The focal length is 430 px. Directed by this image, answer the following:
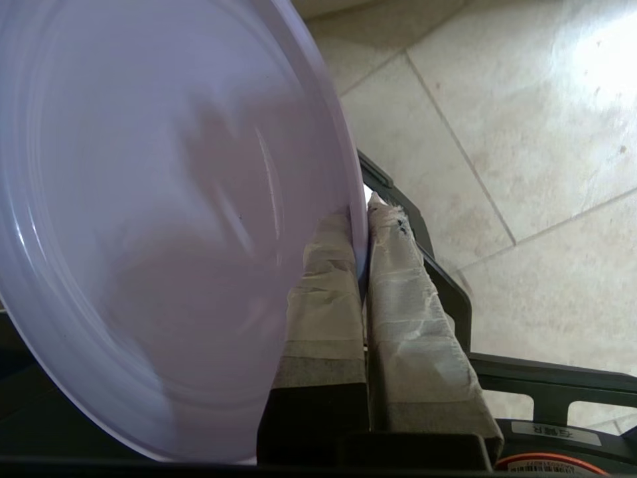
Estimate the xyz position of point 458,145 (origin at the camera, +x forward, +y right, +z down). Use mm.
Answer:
(620, 205, -137)

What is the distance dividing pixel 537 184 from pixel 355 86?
30.0 cm

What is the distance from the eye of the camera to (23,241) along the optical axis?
0.19 m

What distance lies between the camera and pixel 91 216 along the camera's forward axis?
0.19 m

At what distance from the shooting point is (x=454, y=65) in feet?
1.94

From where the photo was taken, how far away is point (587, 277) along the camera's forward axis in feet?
2.02

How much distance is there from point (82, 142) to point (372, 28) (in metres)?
0.53

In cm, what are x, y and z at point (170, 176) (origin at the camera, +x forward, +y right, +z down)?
(17.7, -6.1, -2.6)

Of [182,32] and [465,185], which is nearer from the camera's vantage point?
[182,32]

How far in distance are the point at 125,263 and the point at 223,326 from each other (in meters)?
0.05

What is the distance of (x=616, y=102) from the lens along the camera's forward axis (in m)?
0.54

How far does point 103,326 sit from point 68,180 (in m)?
0.07

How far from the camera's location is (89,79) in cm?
16.6

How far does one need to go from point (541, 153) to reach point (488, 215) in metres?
0.11

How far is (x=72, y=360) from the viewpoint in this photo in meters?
0.19

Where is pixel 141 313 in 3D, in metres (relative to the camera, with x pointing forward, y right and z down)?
(0.195, -0.081, 0.034)

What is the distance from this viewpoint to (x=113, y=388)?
19.0 centimetres

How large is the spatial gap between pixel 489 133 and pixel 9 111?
1.886 ft

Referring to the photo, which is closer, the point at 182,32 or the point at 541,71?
the point at 182,32

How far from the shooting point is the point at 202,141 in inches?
6.52
